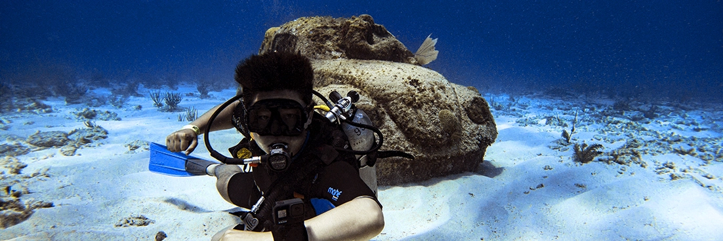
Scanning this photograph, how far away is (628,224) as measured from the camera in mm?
2717

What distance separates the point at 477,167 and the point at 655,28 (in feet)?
350

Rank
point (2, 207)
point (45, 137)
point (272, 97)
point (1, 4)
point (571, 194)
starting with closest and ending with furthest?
point (272, 97)
point (2, 207)
point (571, 194)
point (45, 137)
point (1, 4)

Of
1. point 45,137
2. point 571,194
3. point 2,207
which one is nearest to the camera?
point 2,207

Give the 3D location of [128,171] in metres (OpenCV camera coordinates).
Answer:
(-3.31, 0.73, 3.82)

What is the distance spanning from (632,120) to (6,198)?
15.4 metres

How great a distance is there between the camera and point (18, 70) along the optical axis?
23359 mm

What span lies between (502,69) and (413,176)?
2259 inches

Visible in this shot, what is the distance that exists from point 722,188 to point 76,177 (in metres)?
8.69

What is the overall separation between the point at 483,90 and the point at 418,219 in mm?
22753

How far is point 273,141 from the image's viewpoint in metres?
1.48

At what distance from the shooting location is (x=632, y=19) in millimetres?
72688

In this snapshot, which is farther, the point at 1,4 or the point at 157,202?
the point at 1,4

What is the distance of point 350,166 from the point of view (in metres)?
1.52

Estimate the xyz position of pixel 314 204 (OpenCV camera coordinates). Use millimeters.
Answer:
(-279, 501, 1597)

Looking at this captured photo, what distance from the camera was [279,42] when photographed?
588 cm

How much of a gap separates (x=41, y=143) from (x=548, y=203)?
841cm

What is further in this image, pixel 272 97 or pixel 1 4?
pixel 1 4

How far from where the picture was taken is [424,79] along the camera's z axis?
13.2ft

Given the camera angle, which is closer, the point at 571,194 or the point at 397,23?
the point at 571,194

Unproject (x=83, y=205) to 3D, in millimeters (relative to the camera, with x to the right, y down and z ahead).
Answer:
(-2903, 895, 2807)

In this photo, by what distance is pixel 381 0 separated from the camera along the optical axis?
213ft

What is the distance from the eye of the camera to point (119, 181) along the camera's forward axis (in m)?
3.49
